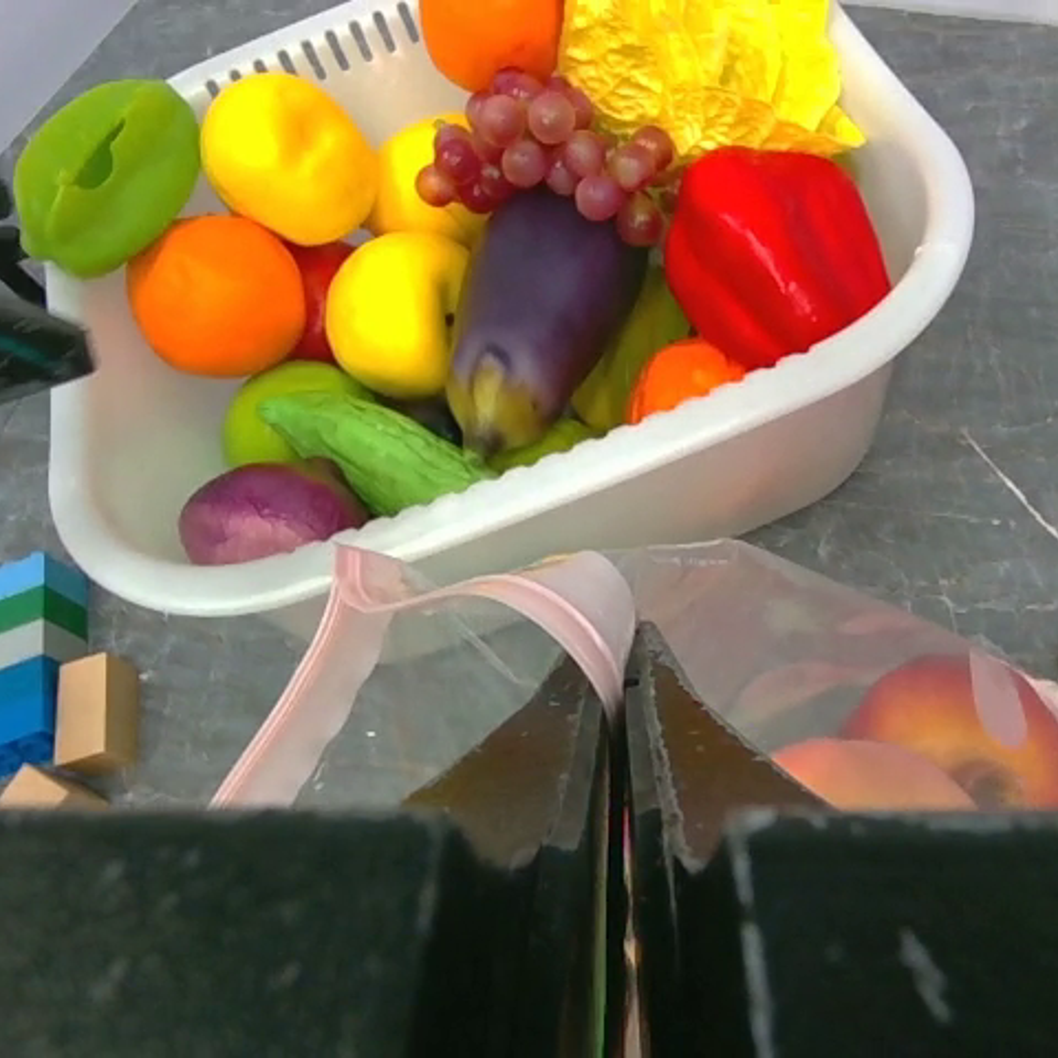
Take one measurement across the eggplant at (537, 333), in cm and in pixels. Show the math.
Real size ≈ 6.1 cm
Endpoints: (461, 295), (597, 363)
Apparent size = √((597 − 461)² + (363 − 295)²) = 152 px
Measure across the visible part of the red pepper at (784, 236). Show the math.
Real size ≈ 7.6 cm
Endpoints: (673, 292), (861, 199)
Apparent size = √((861 − 673)² + (292 − 199)²) = 210 px
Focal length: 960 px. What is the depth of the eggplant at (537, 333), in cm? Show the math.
Distance = focal length × real size ÷ apparent size = 960 × 6.1 ÷ 152 = 38.5 cm
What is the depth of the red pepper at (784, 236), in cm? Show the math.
Distance = focal length × real size ÷ apparent size = 960 × 7.6 ÷ 210 = 34.7 cm
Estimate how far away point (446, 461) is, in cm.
37.2
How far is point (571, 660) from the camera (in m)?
0.12
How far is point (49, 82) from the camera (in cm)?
78.8
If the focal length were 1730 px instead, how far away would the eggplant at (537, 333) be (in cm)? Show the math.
Distance = focal length × real size ÷ apparent size = 1730 × 6.1 ÷ 152 = 69.4 cm
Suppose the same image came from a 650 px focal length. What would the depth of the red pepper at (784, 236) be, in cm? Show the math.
Distance = focal length × real size ÷ apparent size = 650 × 7.6 ÷ 210 = 23.5 cm
